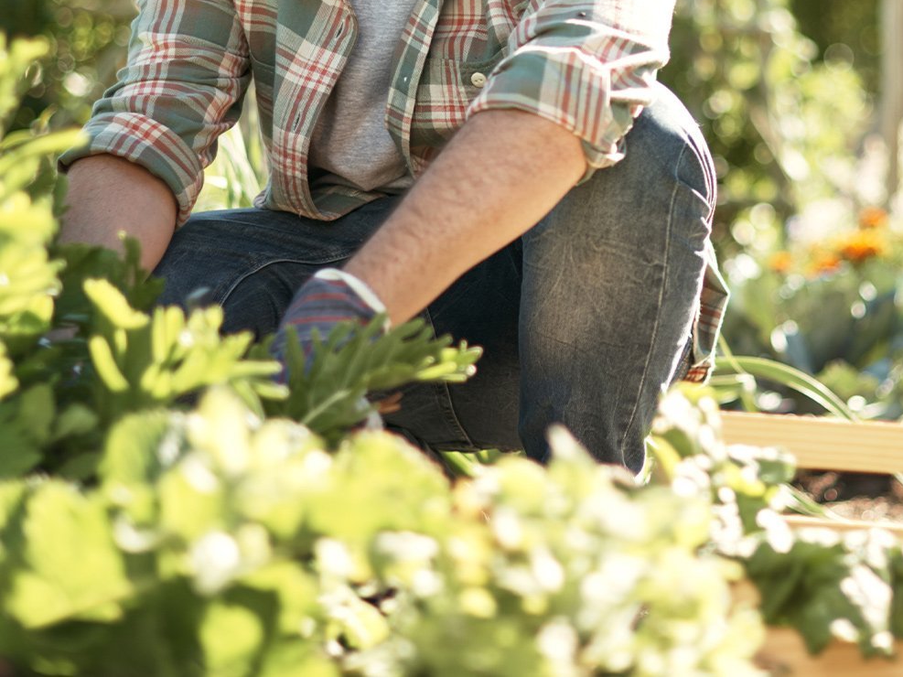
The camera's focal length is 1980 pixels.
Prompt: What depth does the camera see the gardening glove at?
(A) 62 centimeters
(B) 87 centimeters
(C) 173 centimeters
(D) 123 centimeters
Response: C

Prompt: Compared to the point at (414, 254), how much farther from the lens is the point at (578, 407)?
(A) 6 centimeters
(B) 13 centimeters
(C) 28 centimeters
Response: C

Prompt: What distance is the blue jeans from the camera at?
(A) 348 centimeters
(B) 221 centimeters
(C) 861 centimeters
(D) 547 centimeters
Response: B

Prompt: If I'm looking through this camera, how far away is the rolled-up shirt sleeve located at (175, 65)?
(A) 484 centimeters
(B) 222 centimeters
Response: B

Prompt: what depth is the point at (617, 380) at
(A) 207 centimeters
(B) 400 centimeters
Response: A

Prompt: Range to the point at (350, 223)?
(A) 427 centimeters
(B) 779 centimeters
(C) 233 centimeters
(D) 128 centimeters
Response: C

